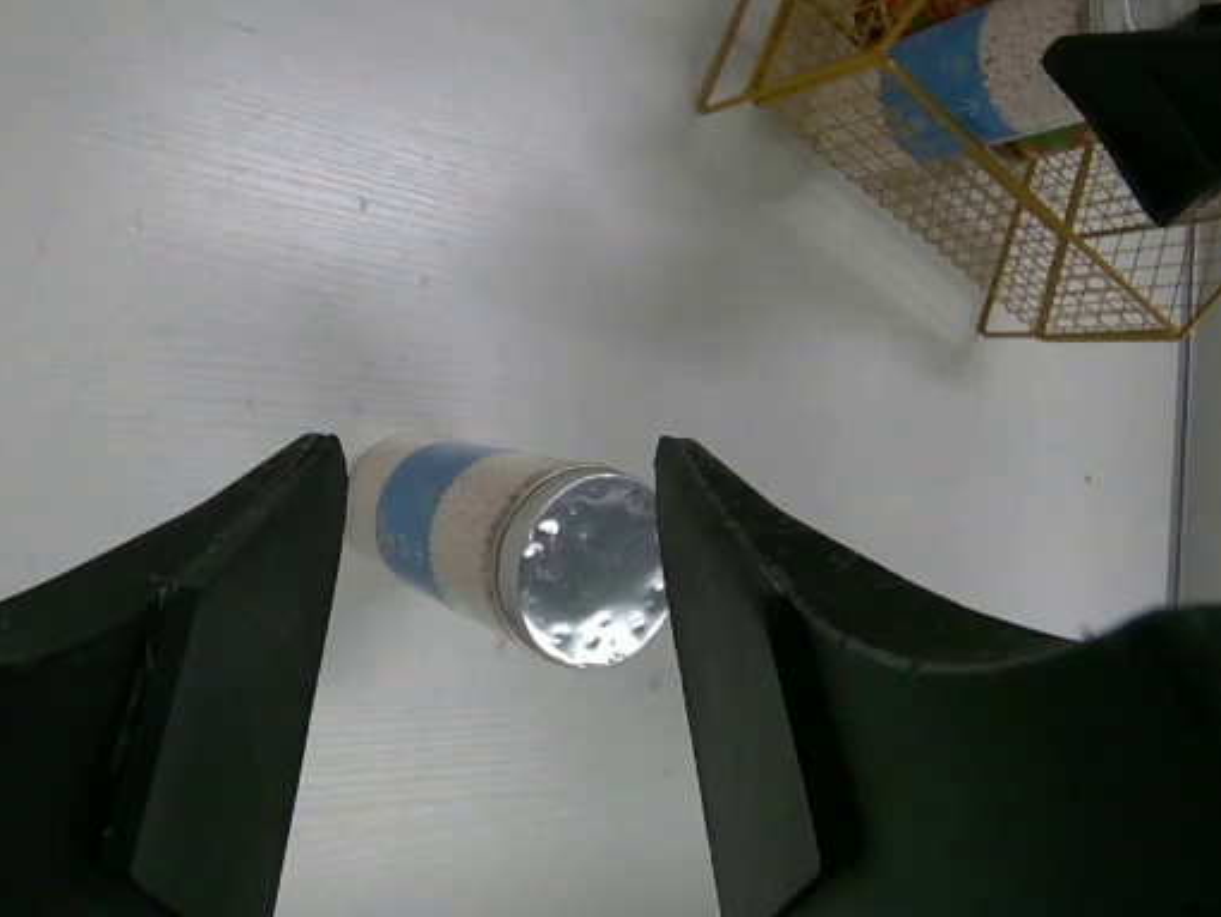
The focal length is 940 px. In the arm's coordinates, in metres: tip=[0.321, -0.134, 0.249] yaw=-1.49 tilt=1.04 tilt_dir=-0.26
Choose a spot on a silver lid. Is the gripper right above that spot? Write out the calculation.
Silver lid: at (580, 563)
Going straight down, the gripper lands at: (215, 432)
Gap right in the image ≈ 0.073 m
Gap up in the image ≈ -0.036 m
Image right, in the arm's axes = (cos(yaw), sin(yaw)) = (cos(-1.49), sin(-1.49)) = (0.081, -0.997)
Image up, in the arm's axes = (-sin(yaw), cos(yaw)) = (0.997, 0.081)
Move = gap right × image right + gap up × image up = 0.073 × (0.081, -0.997) + (-0.036) × (0.997, 0.081) = (-0.030, -0.076) m
Goal = tip + move = (0.321, -0.134) + (-0.030, -0.076) = (0.291, -0.210) m
Length of the move = √((-0.030)² + (-0.076)²) = 0.082 m
Lined up (within 0.02 m)? 0.082 ≥ 0.02, so no
